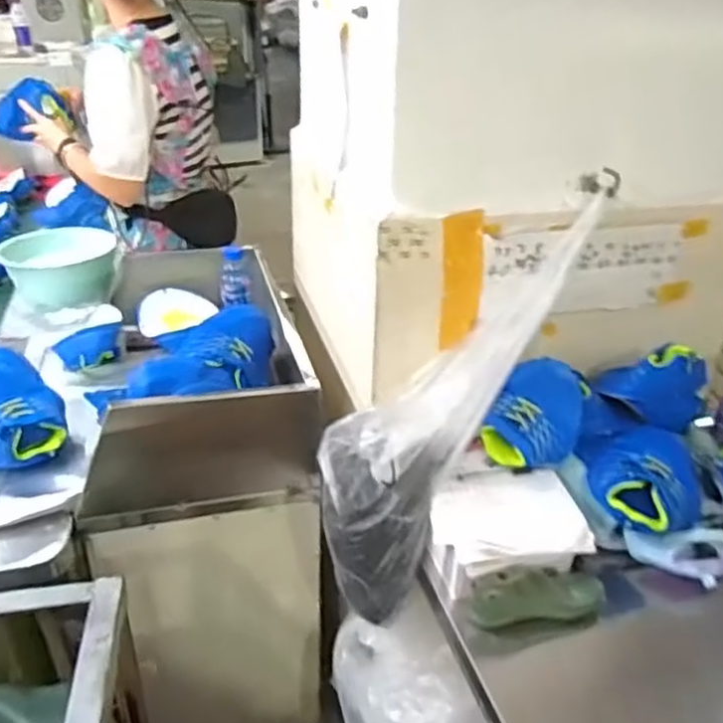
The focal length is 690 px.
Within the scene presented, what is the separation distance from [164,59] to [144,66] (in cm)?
7.5

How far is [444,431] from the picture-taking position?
971 millimetres

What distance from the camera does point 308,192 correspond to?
4.534 feet

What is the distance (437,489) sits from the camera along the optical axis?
38.57 inches

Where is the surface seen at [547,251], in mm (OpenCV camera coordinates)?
(275, -163, 1018)

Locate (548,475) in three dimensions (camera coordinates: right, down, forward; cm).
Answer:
(27.6, 16.8, 101.0)

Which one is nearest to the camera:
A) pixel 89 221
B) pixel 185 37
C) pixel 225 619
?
pixel 225 619

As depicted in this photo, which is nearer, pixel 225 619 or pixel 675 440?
pixel 675 440

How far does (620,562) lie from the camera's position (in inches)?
39.37

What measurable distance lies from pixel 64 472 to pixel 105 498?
4.46 inches

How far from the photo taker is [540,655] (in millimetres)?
889

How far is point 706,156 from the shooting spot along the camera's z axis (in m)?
1.07

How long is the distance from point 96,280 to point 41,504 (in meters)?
1.07

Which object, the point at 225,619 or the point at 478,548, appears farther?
the point at 225,619

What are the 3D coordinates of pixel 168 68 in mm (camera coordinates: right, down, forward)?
(-435, -662, 1568)

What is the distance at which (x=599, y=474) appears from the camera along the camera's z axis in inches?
39.41

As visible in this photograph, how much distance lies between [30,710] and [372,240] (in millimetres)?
820

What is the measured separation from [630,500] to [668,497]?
62 millimetres

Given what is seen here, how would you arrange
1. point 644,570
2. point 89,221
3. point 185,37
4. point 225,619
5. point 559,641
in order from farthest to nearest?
point 89,221 > point 185,37 > point 225,619 > point 644,570 > point 559,641

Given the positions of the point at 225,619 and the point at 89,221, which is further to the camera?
the point at 89,221

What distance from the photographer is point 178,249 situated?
1.75 meters

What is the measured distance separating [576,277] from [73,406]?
0.95m

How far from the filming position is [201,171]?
1.80 metres
